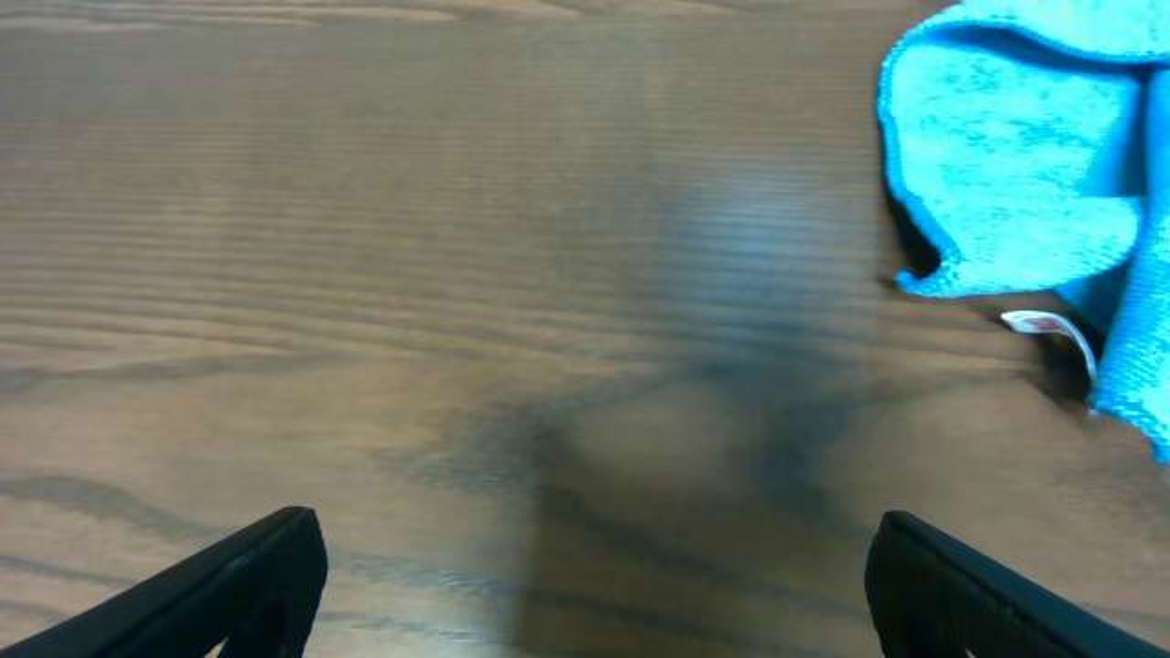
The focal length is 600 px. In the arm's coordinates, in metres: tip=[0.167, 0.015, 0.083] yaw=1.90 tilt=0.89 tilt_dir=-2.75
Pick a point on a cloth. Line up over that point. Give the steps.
Cloth: pixel (1026, 92)
Going straight down, the gripper lands at: (607, 571)
Gap right in the image ~ 0.173 m
Gap up in the image ~ 0.181 m
Image right, in the arm's axes = (cos(yaw), sin(yaw)) = (cos(1.90), sin(1.90)) = (-0.323, 0.946)
Image up, in the arm's axes = (-sin(yaw), cos(yaw)) = (-0.946, -0.323)
Move = gap right * image right + gap up * image up = 0.173 * (-0.323, 0.946) + 0.181 * (-0.946, -0.323) = (-0.227, 0.105) m
Goal = tip + move = (0.167, 0.015) + (-0.227, 0.105) = (-0.060, 0.120) m
Distance to move = sqrt((-0.227)**2 + 0.105**2) = 0.250 m
Lined up before the move (within 0.02 m)? 0.250 >= 0.02, so no
